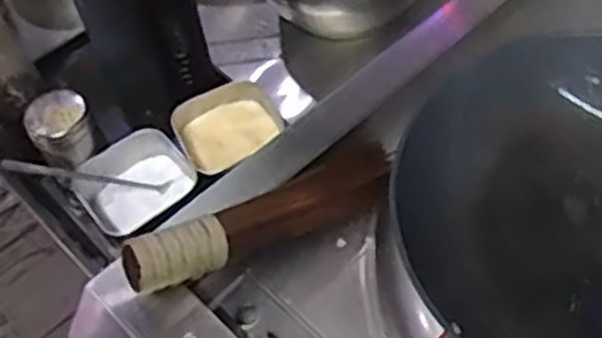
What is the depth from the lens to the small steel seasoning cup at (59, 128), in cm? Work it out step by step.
Edge pixels: (60, 88), (60, 166)
Actual span across the line of sight ≈ 8.1 cm
Span in the image = 166 − 88 = 78 px
Focal length ≈ 800 px
Depth = focal length × actual span / span in the image = 800 × 8.1 / 78 = 83.1 cm
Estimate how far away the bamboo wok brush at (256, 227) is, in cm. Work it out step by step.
Edge pixels: (128, 280), (391, 163)
Actual span across the line of sight ≈ 27.3 cm
Span in the image = √((391 − 128)² + (280 − 163)²) = 288 px
Depth = focal length × actual span / span in the image = 800 × 27.3 / 288 = 75.8 cm
